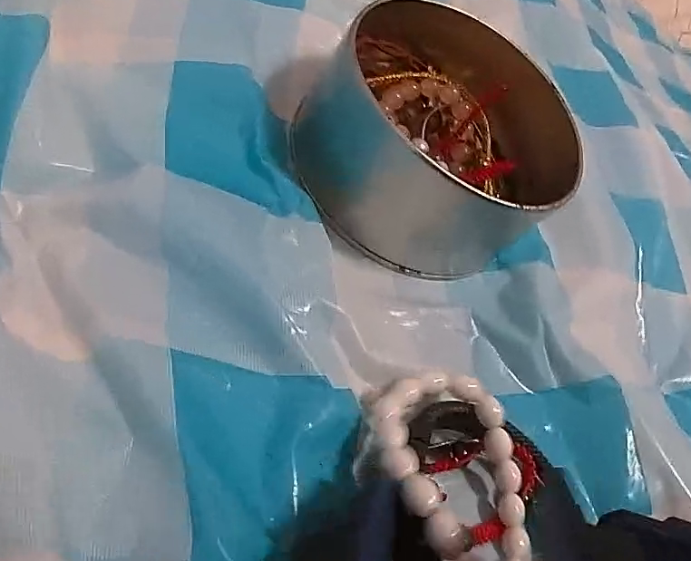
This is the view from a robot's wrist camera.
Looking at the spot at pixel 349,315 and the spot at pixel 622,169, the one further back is the spot at pixel 622,169.
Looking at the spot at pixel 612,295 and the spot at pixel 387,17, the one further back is the spot at pixel 612,295.
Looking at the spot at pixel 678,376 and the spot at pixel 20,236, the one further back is the spot at pixel 678,376.
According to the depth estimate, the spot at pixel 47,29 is 152 mm from the camera.
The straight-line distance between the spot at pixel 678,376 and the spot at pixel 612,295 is 57 mm.
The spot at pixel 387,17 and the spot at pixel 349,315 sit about 114 mm from each other.
